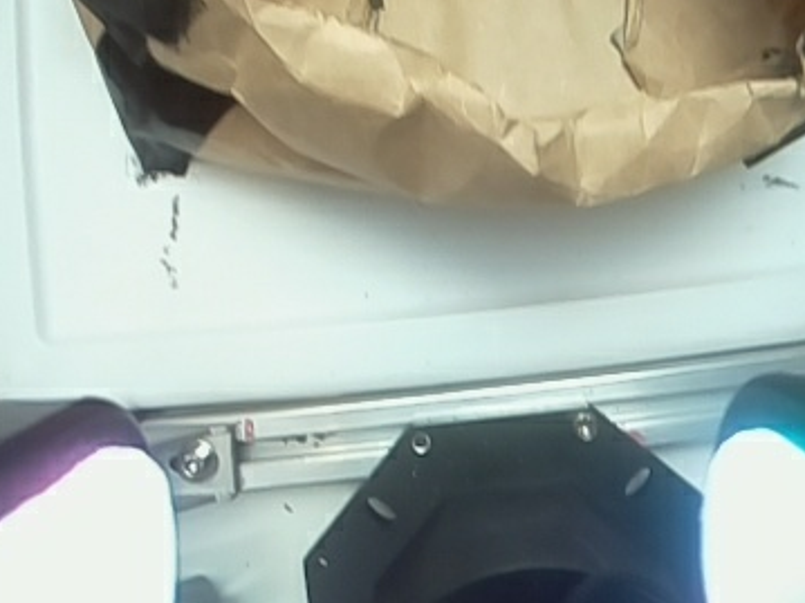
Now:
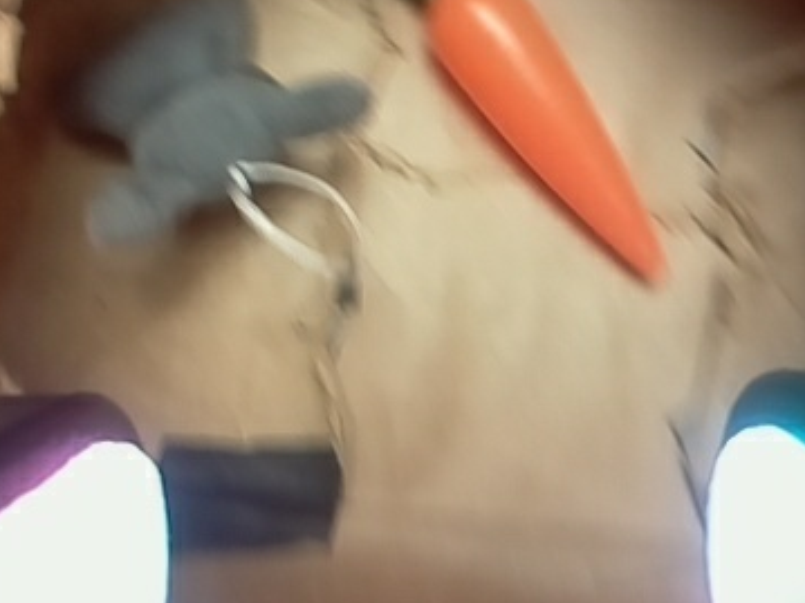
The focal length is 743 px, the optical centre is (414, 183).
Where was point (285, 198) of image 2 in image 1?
out of view
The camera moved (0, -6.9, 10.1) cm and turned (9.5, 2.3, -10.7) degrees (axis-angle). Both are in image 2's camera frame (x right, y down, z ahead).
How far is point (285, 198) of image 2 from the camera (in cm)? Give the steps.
Same point in image 1: out of view, so can't triangulate
Depth by eye ~ 23.5 cm
